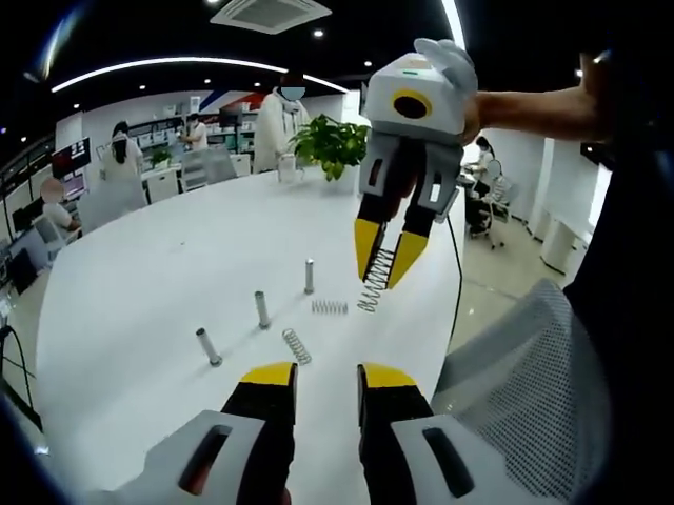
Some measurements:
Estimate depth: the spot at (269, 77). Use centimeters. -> 415.6 centimeters from the camera.
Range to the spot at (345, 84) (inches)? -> I'd say 181.7 inches.
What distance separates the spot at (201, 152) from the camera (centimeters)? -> The camera is 224.7 centimeters from the spot at (201, 152).
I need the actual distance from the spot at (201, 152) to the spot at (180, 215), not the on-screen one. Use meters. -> That's roughly 2.331 meters.
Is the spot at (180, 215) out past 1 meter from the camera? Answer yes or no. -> no
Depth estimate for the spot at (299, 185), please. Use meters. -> It's 1.002 meters away.
